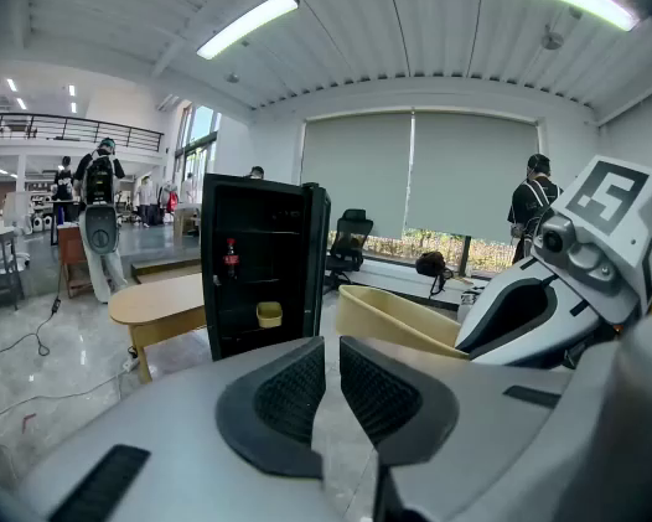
* **distance camera to pixel column 343, row 113 (feet):** 7
* **range delta pixel column 404, row 257 minus pixel column 210, row 222 (feet):** 6
* **distance camera to pixel column 273, row 81 (feet):** 6
* **camera-to-pixel column 497, row 155 distance (feet):** 5
* **sensor-to-pixel column 510, row 252 distance (feet):** 6
* **camera-to-pixel column 435, row 249 distance (feet):** 7
